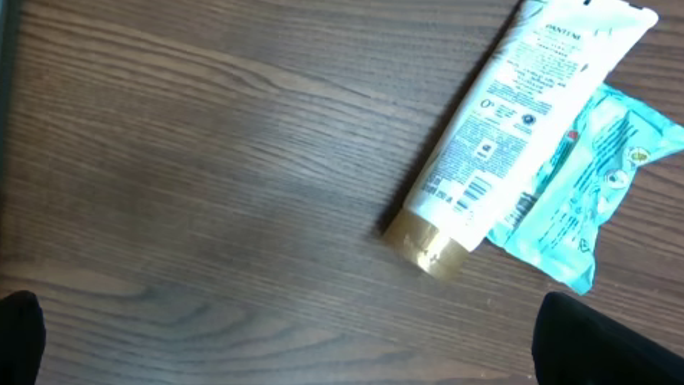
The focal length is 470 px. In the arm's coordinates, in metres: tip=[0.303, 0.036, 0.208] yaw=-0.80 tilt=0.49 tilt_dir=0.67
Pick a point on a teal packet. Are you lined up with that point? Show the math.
Teal packet: at (621, 137)
Spot straight below the gripper: (262, 214)
Offset right in the image ≈ 0.216 m
Offset up in the image ≈ 0.051 m
Image right, in the arm's axes = (cos(yaw), sin(yaw)) = (cos(-0.80), sin(-0.80)) = (0.697, -0.717)
Image up, in the arm's axes = (-sin(yaw), cos(yaw)) = (0.717, 0.697)
Move = offset right × image right + offset up × image up = 0.216 × (0.697, -0.717) + 0.051 × (0.717, 0.697) = (0.187, -0.119) m
New position = tip + move = (0.303, 0.036) + (0.187, -0.119) = (0.490, -0.083) m
Distance to move = √(0.187² + (-0.119)²) = 0.222 m
Lined up (within 0.02 m)? 0.222 ≥ 0.02, so no
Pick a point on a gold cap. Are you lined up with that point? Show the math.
Gold cap: at (414, 237)
Spot straight below the gripper: (262, 214)
Offset right in the image ≈ 0.089 m
Offset up in the image ≈ -0.010 m
Image right, in the arm's axes = (cos(yaw), sin(yaw)) = (cos(-0.80), sin(-0.80)) = (0.697, -0.717)
Image up, in the arm's axes = (-sin(yaw), cos(yaw)) = (0.717, 0.697)
Move = offset right × image right + offset up × image up = 0.089 × (0.697, -0.717) + (-0.010) × (0.717, 0.697) = (0.055, -0.071) m
New position = tip + move = (0.303, 0.036) + (0.055, -0.071) = (0.358, -0.035) m
Distance to move = √(0.055² + (-0.071)²) = 0.090 m
Lined up (within 0.02 m)? 0.090 ≥ 0.02, so no
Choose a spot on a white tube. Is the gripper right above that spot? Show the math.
White tube: at (574, 32)
Spot straight below the gripper: (262, 214)
Offset right in the image ≈ 0.193 m
Offset up in the image ≈ 0.117 m
Image right, in the arm's axes = (cos(yaw), sin(yaw)) = (cos(-0.80), sin(-0.80)) = (0.697, -0.717)
Image up, in the arm's axes = (-sin(yaw), cos(yaw)) = (0.717, 0.697)
Move = offset right × image right + offset up × image up = 0.193 × (0.697, -0.717) + 0.117 × (0.717, 0.697) = (0.218, -0.057) m
New position = tip + move = (0.303, 0.036) + (0.218, -0.057) = (0.521, -0.021) m
Distance to move = √(0.218² + (-0.057)²) = 0.225 m
Lined up (within 0.02 m)? 0.225 ≥ 0.02, so no
